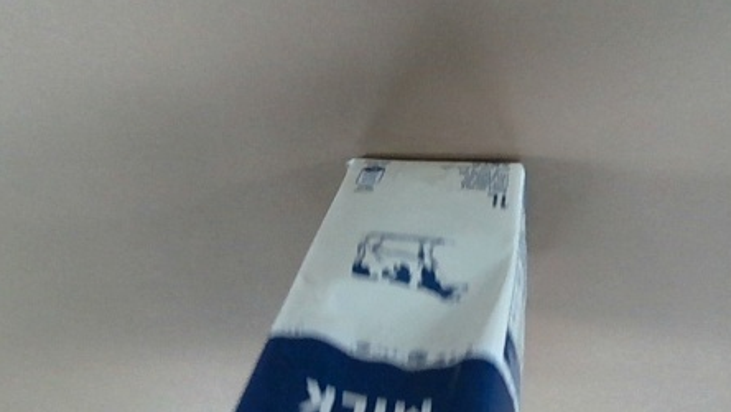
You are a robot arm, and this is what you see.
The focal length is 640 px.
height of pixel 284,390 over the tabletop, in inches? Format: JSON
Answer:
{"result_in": 5.0}
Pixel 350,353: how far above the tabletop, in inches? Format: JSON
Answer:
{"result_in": 4.4}
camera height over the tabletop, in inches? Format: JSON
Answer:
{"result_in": 9.4}
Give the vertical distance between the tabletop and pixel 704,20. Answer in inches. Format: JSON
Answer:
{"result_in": 0.0}
